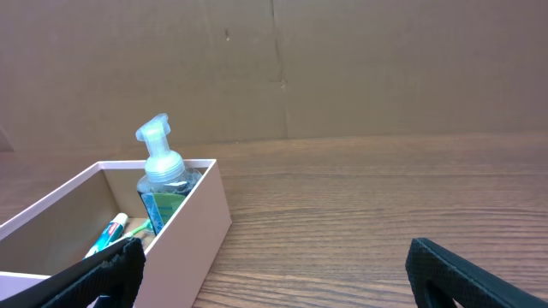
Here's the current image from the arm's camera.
**Question:** Give the lateral move that would center the gripper on the bottle near (163, 183). Tell me briefly.
**Answer:** Measured left/right from the fingertips, the bottle near (163, 183) sits 12.3 centimeters to the left.

**Question:** Tell me whether the jaws would still fall short of the bottle near (163, 183) once pushed 10 centimeters along their axis.
**Answer:** yep

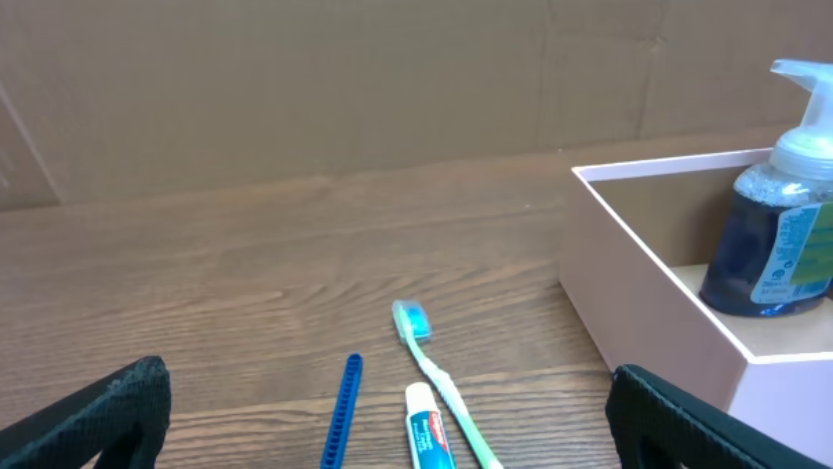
**Question:** Give the lateral move that would center the gripper on the container near (654, 333). Tell me briefly.
**Answer:** Measured left/right from the fingertips, the container near (654, 333) sits 13.8 centimeters to the right.

**Question:** Tell me whether the jaws would still fall short of the container near (654, 333) once pushed 5 centimeters along their axis.
**Answer:** yep

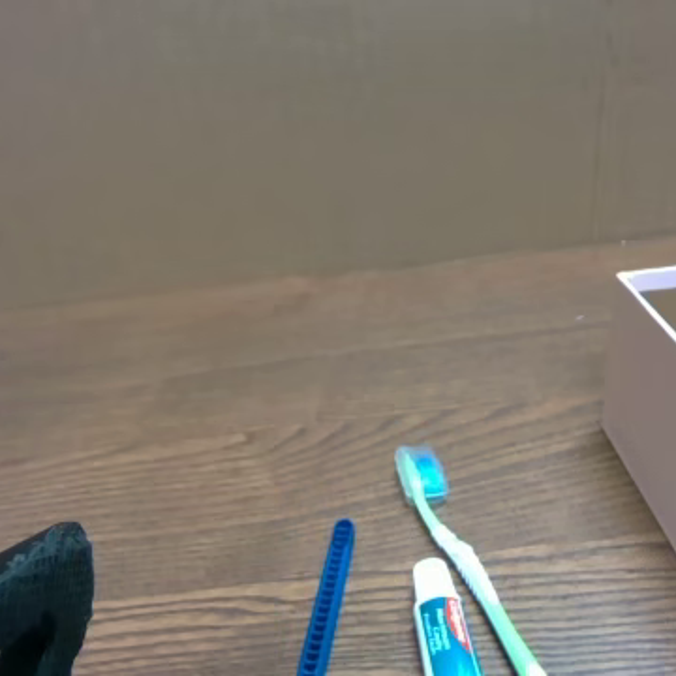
**Question:** Give the lateral move that would center the gripper on the toothbrush near (449, 545). Tell me briefly.
**Answer:** Measured left/right from the fingertips, the toothbrush near (449, 545) sits 2.6 centimeters to the right.

**Question:** Tell me whether the jaws would still fall short of the toothbrush near (449, 545) once pushed 10 centimeters along their axis.
**Answer:** yep

